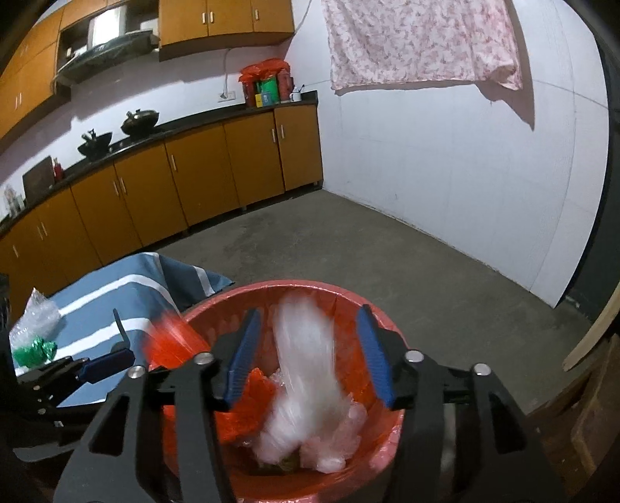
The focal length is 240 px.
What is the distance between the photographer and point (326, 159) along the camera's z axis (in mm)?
1853

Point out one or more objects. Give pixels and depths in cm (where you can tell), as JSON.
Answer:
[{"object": "blue striped cloth", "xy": [116, 286], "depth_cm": 33.1}, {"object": "clear crumpled bag", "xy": [35, 321]}, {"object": "green wrapper", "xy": [35, 350]}, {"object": "clear plastic bag", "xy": [306, 372]}]

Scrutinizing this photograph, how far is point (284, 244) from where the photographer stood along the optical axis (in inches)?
53.78

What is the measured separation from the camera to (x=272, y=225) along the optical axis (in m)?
1.579

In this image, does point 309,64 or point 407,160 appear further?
point 309,64

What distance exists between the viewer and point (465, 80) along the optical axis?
0.675 m

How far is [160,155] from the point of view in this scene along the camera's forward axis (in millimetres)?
1231

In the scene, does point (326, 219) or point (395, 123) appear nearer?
point (395, 123)

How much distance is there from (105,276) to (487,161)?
1.372 meters

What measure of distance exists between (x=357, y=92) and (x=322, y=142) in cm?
58.4

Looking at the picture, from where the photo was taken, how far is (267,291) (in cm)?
31.6

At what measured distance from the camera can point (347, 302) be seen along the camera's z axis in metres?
0.286

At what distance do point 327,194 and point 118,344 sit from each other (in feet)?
6.174

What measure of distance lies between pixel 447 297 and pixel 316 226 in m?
0.902

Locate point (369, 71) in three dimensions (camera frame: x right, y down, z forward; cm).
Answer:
(35.3, -106.9, 108.3)

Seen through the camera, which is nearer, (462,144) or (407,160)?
(462,144)

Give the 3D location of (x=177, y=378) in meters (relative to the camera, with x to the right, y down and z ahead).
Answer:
(-0.044, 0.042, 0.063)

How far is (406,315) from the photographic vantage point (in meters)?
0.835
